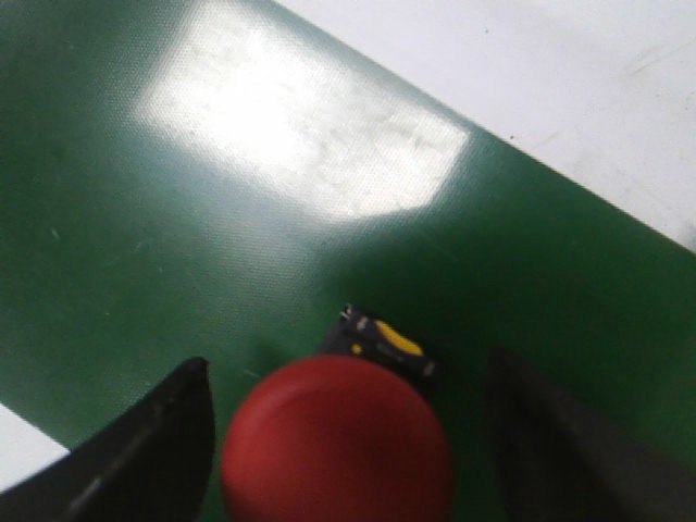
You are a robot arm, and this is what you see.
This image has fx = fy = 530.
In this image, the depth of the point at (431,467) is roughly 0.096 meters.
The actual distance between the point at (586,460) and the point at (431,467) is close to 0.030 meters.
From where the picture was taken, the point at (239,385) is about 0.160 meters away.
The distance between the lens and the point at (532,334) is 0.154 meters.
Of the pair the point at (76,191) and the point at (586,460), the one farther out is the point at (76,191).
